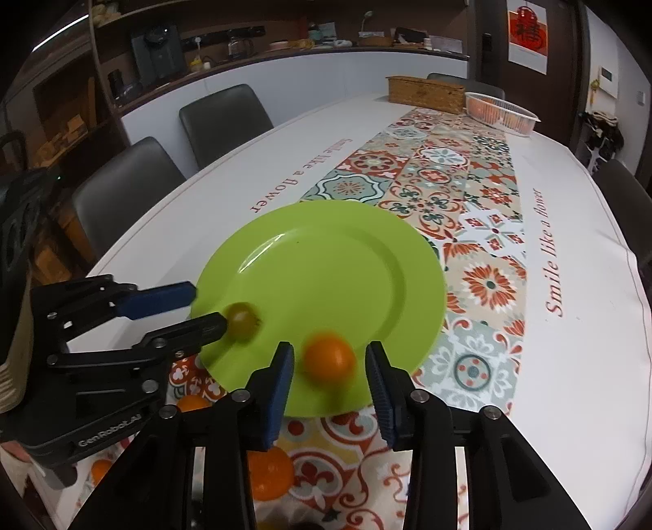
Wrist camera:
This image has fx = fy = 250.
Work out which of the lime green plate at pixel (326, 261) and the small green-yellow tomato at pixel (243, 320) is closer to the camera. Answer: In the depth comparison of the lime green plate at pixel (326, 261) and the small green-yellow tomato at pixel (243, 320), the closer one is the small green-yellow tomato.
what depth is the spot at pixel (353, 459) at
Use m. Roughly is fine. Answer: The spot at pixel (353, 459) lies at roughly 0.13 m from the camera.
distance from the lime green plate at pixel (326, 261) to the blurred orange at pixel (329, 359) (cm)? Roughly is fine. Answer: Going straight from the lime green plate at pixel (326, 261) to the blurred orange at pixel (329, 359) covers 11 cm.
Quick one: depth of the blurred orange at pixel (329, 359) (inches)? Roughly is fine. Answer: The blurred orange at pixel (329, 359) lies at roughly 6 in from the camera.
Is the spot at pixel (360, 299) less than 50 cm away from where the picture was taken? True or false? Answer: true
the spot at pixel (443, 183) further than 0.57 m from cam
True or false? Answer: false
